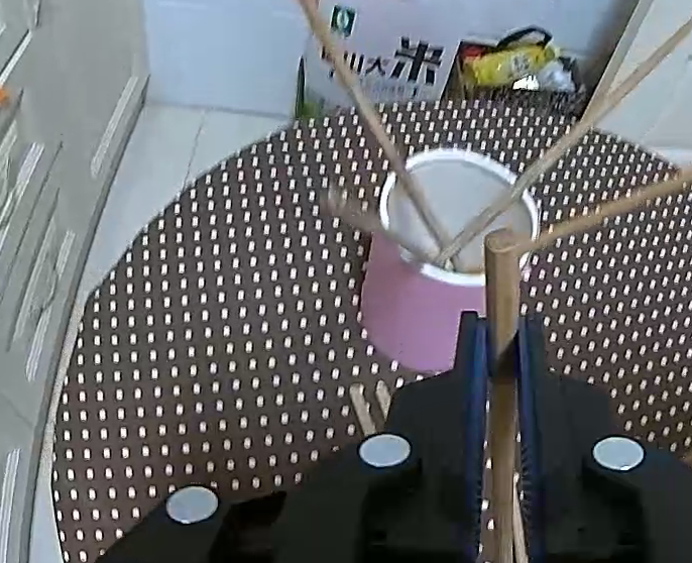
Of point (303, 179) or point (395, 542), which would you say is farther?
point (303, 179)

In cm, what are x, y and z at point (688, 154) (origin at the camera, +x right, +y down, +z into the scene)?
(68.6, -24.6, 110.0)

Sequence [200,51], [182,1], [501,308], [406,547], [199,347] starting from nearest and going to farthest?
[406,547] → [501,308] → [199,347] → [182,1] → [200,51]

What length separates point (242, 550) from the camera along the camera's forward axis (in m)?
0.075

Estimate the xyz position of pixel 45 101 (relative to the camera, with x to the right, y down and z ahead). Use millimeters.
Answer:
(-468, -243, 839)

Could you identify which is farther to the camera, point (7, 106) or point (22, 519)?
point (22, 519)

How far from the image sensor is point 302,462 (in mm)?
332

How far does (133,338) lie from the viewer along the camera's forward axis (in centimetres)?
36.3

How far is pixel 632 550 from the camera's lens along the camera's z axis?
6.4 cm

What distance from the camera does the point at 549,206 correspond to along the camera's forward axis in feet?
1.443

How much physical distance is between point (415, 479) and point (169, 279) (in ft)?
1.068

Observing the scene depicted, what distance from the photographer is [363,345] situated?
37.3cm

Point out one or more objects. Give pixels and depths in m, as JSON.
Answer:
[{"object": "brown chopstick", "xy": [498, 287], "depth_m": 0.121}, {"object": "pink cup", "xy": [420, 307], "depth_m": 0.306}, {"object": "polka-dot table", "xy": [216, 261], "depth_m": 0.393}]

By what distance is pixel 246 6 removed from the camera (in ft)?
3.735

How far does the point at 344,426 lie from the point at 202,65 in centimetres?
112.5

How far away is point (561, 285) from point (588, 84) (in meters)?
0.928

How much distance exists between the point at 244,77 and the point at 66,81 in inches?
19.23

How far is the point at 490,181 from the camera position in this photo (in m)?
0.315
